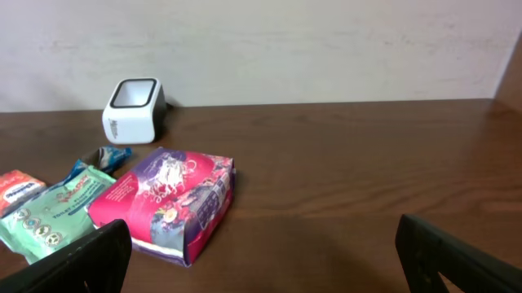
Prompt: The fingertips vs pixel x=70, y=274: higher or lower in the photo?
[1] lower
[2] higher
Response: 2

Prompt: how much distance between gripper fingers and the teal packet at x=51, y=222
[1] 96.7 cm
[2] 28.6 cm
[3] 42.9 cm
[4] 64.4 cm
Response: 2

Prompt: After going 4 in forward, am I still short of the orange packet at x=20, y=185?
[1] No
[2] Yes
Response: 2

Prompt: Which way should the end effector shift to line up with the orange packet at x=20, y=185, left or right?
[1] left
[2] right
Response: 1

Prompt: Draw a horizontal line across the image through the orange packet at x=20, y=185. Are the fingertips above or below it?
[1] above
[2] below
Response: 2

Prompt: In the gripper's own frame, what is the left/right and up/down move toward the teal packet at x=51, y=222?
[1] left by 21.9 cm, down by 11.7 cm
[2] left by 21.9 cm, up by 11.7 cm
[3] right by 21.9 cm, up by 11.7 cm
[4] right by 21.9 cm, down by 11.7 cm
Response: 1

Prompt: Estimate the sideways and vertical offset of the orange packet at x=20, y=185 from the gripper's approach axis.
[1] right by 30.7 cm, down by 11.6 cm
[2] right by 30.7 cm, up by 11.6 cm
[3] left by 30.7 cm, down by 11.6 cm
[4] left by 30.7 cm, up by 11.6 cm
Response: 3

